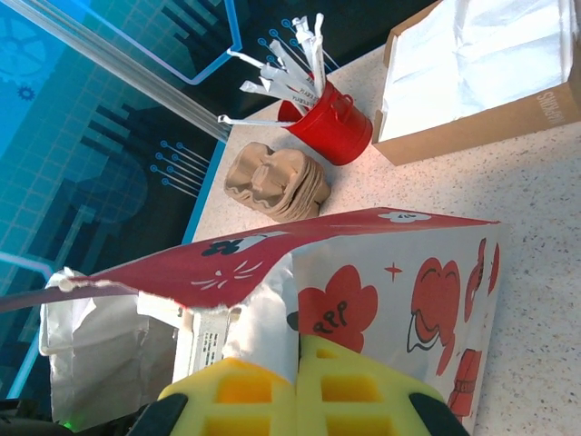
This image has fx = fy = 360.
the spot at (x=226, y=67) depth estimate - 809 mm
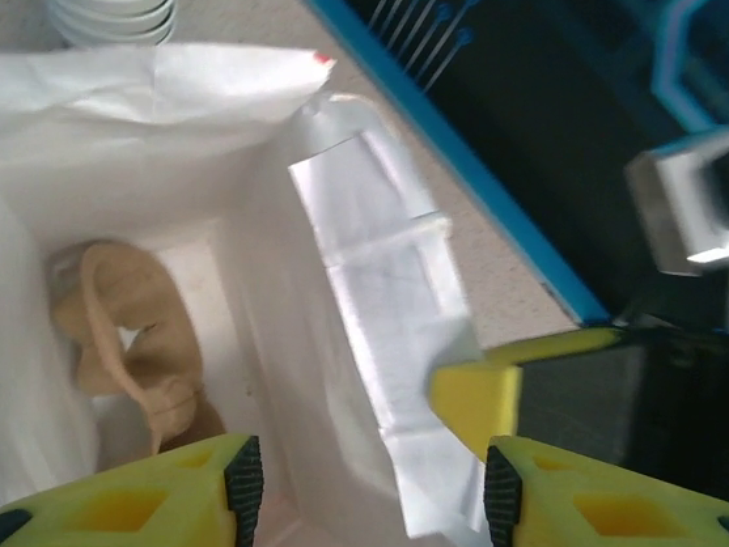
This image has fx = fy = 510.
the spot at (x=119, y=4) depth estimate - 337 mm
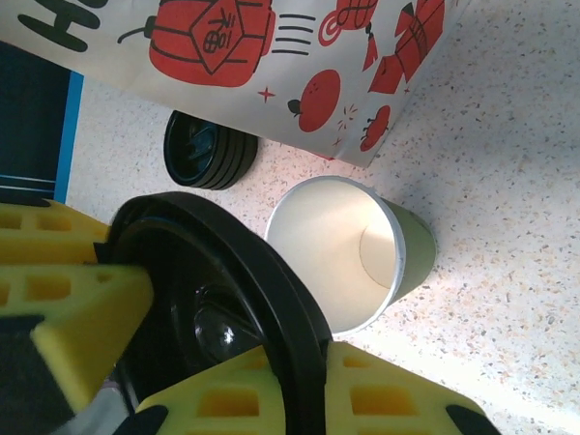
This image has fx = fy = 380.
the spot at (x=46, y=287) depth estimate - 102 mm
